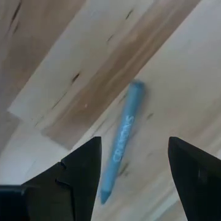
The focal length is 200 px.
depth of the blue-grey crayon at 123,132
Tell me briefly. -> 4.8 inches or so.
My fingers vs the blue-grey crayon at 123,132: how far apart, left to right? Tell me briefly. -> Approximately 0.3 inches left.
